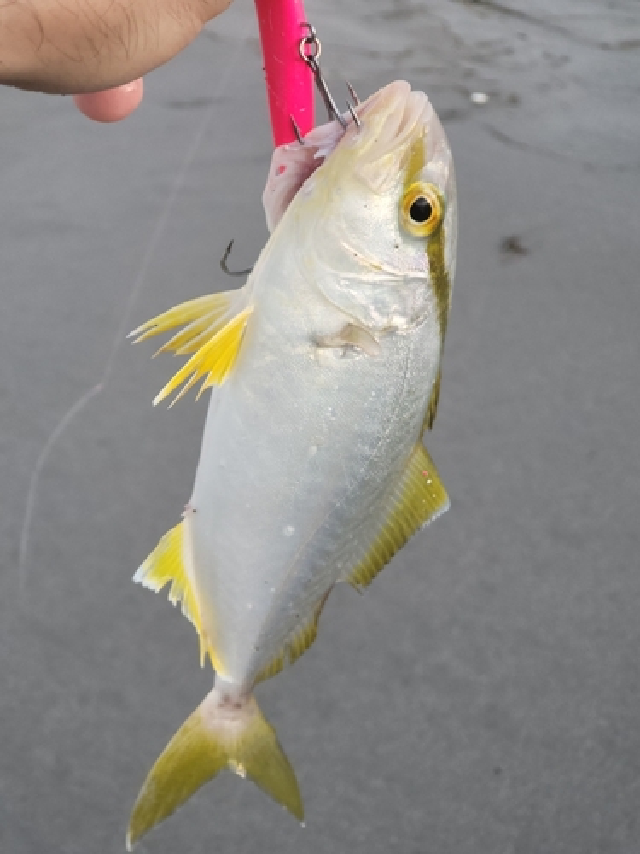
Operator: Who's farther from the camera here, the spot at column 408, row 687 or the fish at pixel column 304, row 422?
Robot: The spot at column 408, row 687.
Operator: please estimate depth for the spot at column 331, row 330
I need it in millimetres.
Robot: 328 millimetres.
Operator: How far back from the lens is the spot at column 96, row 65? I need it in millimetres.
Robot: 326 millimetres.
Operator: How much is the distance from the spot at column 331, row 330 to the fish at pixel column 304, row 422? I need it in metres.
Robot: 0.028 metres.
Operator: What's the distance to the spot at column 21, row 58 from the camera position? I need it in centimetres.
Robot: 31.1 centimetres.
